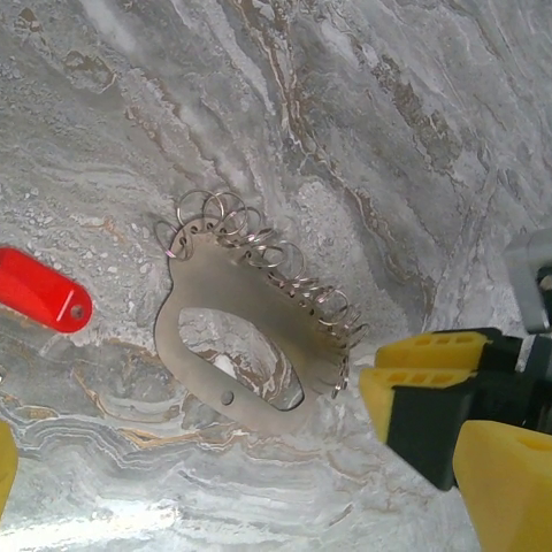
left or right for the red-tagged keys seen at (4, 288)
Left

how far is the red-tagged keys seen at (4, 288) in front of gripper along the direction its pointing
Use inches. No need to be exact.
3 inches

